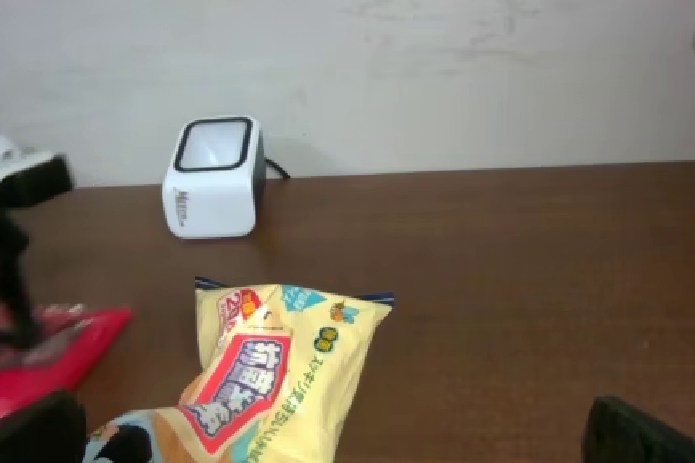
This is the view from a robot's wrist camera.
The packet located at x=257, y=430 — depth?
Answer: 25.9 cm
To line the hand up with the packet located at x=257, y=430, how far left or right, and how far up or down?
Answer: Left 3.8 cm, down 12.8 cm
